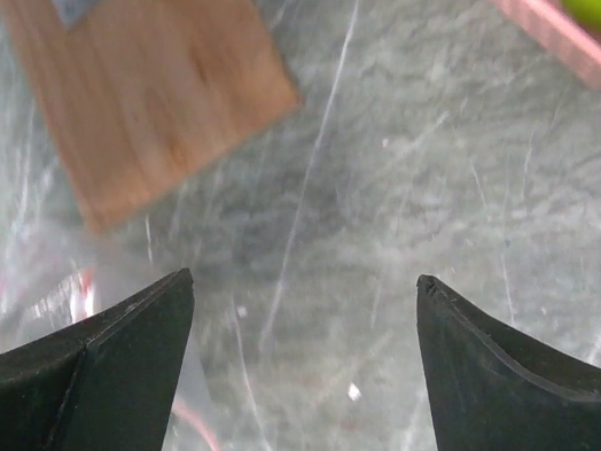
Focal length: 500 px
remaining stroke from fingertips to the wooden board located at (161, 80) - 26.2 centimeters
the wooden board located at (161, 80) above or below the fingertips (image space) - above
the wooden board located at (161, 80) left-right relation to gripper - left
